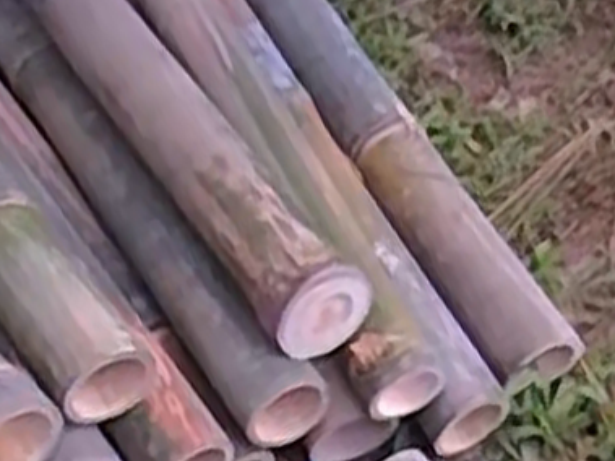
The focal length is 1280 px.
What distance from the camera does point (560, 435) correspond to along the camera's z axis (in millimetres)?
861

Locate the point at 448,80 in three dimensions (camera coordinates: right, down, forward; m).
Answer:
(0.124, -0.131, 1.119)

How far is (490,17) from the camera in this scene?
1182mm

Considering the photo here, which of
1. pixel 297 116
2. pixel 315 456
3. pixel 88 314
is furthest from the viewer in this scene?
pixel 297 116

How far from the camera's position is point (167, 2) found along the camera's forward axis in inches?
38.89

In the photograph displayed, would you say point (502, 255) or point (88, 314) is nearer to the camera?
point (88, 314)

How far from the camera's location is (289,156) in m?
0.91

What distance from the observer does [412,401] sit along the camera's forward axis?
823 millimetres

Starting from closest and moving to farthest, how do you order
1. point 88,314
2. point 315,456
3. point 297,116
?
point 88,314, point 315,456, point 297,116

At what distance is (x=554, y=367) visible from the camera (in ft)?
2.88

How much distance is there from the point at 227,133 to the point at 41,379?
0.23 metres

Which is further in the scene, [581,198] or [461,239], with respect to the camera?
[581,198]

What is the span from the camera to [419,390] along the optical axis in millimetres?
817

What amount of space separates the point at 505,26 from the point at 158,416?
56.8cm

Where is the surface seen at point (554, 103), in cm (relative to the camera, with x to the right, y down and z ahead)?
(21.5, -11.1, 111.0)

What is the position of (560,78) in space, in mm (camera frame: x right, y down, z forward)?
(225, -135, 1132)

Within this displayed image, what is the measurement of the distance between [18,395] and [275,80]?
0.37 meters

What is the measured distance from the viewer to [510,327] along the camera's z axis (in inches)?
34.68

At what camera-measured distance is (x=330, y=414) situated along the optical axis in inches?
33.25

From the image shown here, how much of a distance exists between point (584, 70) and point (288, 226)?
17.18 inches

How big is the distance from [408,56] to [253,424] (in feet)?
1.47

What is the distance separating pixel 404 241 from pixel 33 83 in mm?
312
